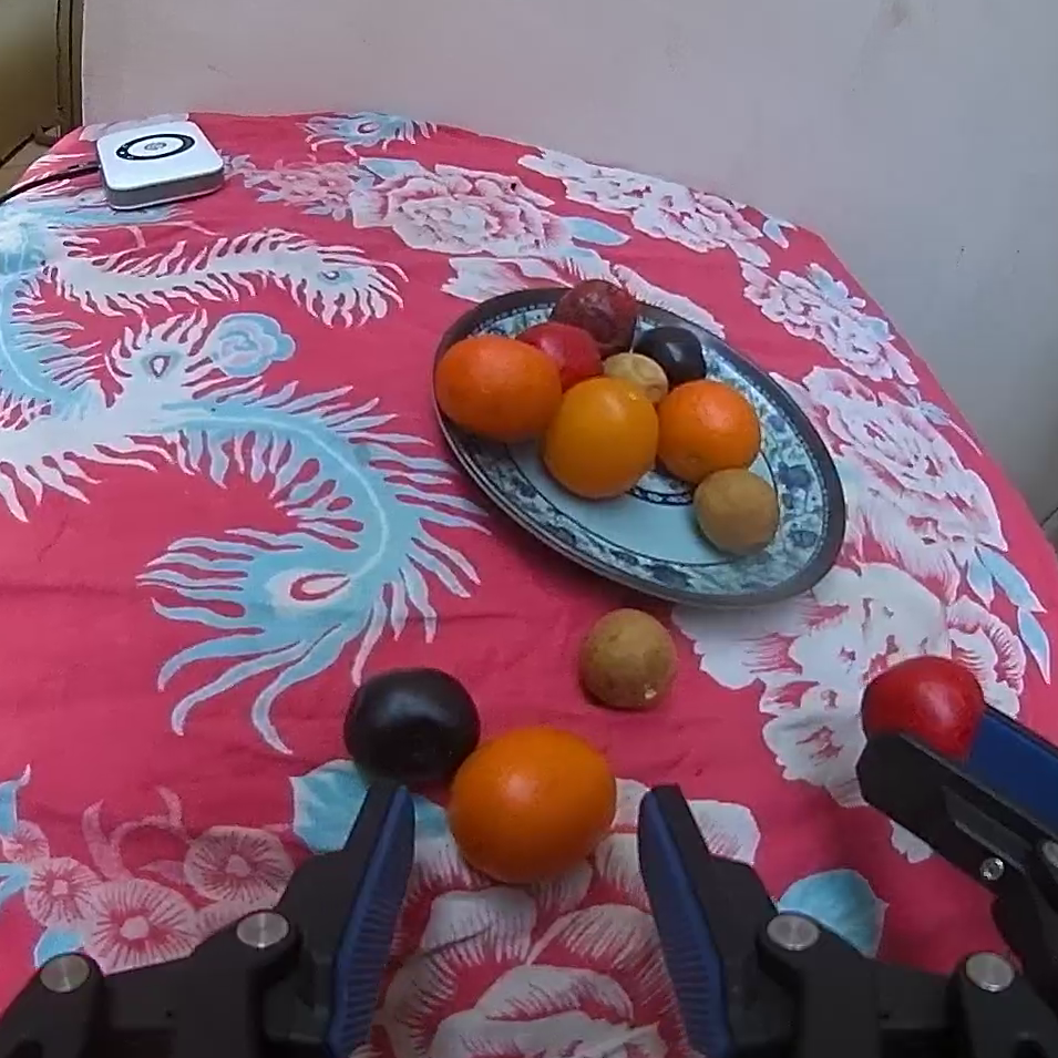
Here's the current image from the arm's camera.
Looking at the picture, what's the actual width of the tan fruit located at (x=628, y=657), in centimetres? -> 2.4 cm
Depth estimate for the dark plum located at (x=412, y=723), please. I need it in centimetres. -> 13.1 cm
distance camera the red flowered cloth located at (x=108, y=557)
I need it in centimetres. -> 14.9 cm
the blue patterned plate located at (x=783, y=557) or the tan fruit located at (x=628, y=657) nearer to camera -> The tan fruit
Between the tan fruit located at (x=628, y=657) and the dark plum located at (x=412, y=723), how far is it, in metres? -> 0.053 m
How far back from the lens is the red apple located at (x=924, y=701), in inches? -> 5.0 in
